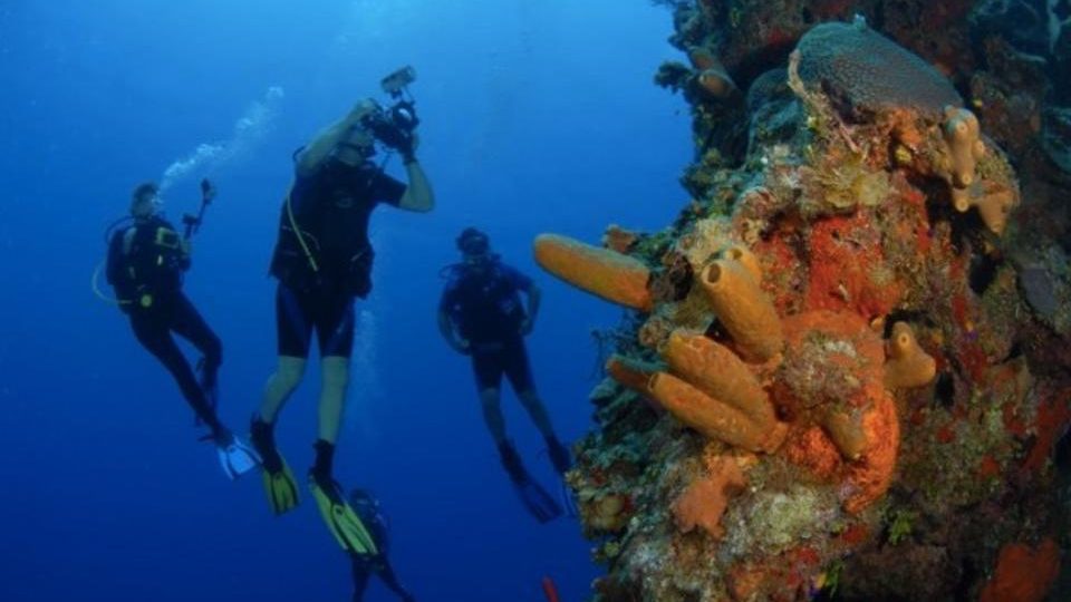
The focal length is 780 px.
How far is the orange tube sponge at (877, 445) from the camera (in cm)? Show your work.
Edges: (888, 391), (858, 513)
Physical size ≈ 41.9 cm
Apparent size = √((888 − 858)² + (513 − 391)²) = 126 px
Depth = focal length × physical size / apparent size = 780 × 41.9 / 126 = 259.4 cm
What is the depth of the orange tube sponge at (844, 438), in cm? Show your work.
Edges: (830, 410), (861, 458)
Physical size ≈ 18.3 cm
Apparent size = √((861 − 830)² + (458 − 410)²) = 57 px
Depth = focal length × physical size / apparent size = 780 × 18.3 / 57 = 250.4 cm
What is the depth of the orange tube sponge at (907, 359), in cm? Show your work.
Edges: (901, 321), (901, 389)
Physical size ≈ 22.5 cm
Apparent size = 389 − 321 = 68 px
Depth = focal length × physical size / apparent size = 780 × 22.5 / 68 = 258.1 cm
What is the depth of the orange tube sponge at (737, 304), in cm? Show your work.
Edges: (719, 258), (767, 360)
Physical size ≈ 34.0 cm
Apparent size = √((767 − 719)² + (360 − 258)²) = 113 px
Depth = focal length × physical size / apparent size = 780 × 34.0 / 113 = 234.7 cm
